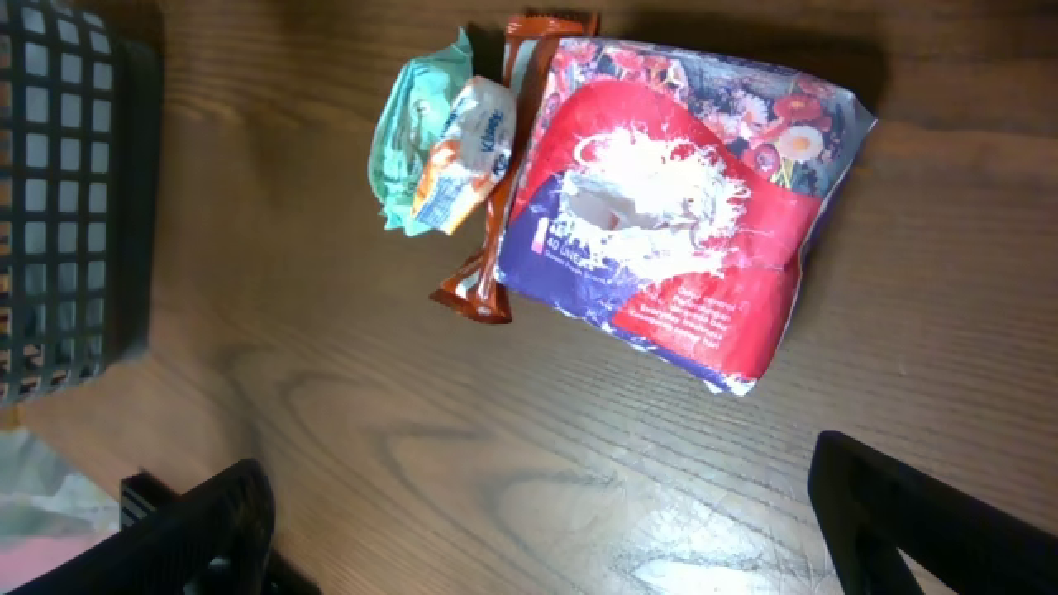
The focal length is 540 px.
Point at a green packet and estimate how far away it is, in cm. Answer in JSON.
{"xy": [435, 75], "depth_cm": 27.9}
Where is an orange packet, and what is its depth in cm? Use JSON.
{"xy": [471, 295], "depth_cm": 29.4}
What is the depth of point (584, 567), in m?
0.31
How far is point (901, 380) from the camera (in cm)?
22.7
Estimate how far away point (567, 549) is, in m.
0.32
